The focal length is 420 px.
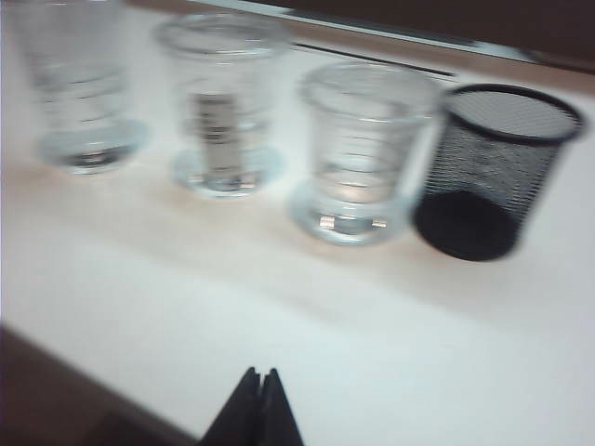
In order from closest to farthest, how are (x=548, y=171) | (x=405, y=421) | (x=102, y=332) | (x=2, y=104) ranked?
1. (x=405, y=421)
2. (x=102, y=332)
3. (x=548, y=171)
4. (x=2, y=104)

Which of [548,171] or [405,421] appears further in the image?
[548,171]

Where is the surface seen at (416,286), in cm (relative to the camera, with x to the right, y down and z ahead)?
(7.6, 4.3, 28.0)

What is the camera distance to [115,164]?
378mm

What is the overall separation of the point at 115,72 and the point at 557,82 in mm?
581

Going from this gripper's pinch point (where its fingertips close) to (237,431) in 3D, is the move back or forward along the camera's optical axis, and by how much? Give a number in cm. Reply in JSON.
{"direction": "back", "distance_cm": 1.8}

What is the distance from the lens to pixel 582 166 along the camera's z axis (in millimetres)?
416

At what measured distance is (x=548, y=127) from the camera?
25.7cm

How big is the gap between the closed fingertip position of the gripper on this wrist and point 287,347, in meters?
0.15

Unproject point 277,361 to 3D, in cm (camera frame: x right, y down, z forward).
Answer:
(-1.4, 7.7, 23.1)

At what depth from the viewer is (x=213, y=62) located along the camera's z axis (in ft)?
0.88

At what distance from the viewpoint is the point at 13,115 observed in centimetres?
44.8

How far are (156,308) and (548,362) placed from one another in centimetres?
22.9

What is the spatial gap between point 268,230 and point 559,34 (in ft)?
1.91

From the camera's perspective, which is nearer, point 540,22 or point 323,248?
point 323,248

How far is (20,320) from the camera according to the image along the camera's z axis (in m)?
0.24

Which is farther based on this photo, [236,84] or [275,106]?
[275,106]

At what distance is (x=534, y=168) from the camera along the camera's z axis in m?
0.26

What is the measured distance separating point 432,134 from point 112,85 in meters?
0.32

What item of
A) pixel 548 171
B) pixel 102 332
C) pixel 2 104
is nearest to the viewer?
pixel 102 332

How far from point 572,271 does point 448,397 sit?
0.15 meters

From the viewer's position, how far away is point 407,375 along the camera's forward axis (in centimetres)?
22.9

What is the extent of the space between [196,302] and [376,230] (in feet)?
0.45

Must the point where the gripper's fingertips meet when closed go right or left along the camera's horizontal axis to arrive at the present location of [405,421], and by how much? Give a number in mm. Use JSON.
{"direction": "right", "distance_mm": 60}

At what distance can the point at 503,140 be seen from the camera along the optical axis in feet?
0.82

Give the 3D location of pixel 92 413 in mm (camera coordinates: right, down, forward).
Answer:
(-102, 93, 206)

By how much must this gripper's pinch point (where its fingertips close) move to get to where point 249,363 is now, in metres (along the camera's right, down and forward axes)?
(-0.020, 0.040, 0.134)
